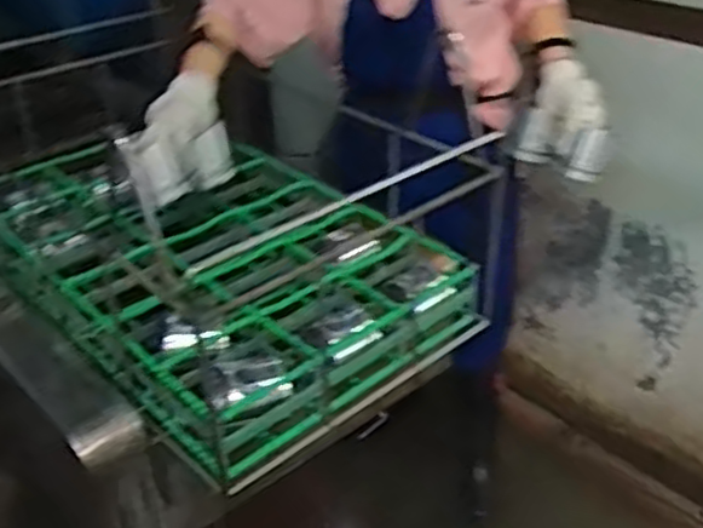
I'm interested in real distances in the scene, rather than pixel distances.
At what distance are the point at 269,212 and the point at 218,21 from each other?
32.4 centimetres

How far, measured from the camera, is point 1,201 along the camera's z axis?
4.716 feet

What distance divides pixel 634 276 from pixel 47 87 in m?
1.622

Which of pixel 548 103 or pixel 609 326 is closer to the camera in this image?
pixel 548 103

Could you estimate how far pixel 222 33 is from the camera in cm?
134.9

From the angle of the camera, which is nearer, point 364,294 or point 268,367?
point 268,367

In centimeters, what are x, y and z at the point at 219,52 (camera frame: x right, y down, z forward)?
(-22.2, -35.7, 137.4)

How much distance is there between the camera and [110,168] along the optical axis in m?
1.531

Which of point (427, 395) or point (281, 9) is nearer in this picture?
point (281, 9)

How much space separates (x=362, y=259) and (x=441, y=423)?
0.716 meters

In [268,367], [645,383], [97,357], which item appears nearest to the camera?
[268,367]

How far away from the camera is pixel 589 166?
131.9 centimetres

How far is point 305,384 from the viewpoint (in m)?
1.033

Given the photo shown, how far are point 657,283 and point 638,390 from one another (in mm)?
275

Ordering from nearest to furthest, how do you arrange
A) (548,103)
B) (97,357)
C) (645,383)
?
1. (97,357)
2. (548,103)
3. (645,383)

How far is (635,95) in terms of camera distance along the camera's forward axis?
57.30 inches

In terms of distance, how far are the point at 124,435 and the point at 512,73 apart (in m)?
0.864

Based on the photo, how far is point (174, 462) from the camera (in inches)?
42.81

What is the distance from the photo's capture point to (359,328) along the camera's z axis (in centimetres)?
111.8

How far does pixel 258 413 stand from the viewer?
3.291 ft

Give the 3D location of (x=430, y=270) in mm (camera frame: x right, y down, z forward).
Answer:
(120, 10, 1228)

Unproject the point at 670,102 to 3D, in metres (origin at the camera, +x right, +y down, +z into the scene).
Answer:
(0.574, -0.290, 1.432)

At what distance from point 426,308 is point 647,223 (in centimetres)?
64.0
